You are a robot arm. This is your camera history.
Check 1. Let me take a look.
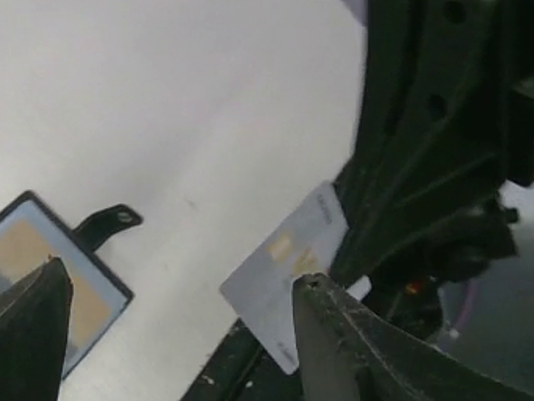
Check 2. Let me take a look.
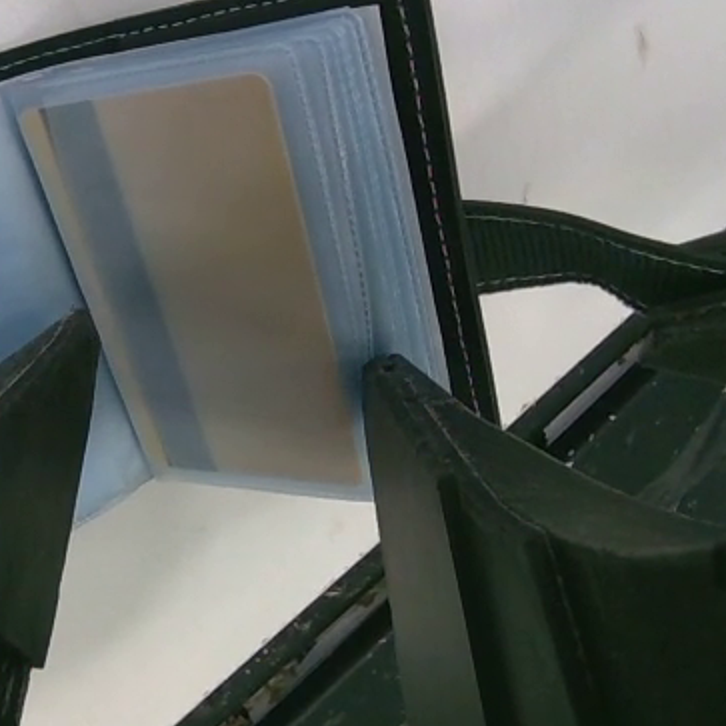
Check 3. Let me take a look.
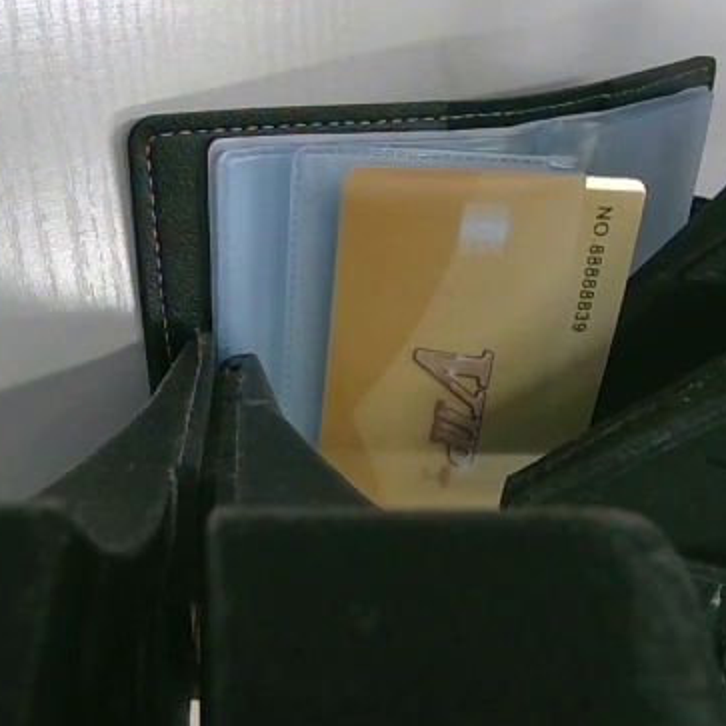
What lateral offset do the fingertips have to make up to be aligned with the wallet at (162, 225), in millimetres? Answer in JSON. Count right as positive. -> {"right_mm": -11}
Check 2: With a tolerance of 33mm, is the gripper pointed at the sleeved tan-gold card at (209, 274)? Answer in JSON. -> {"answer": true}
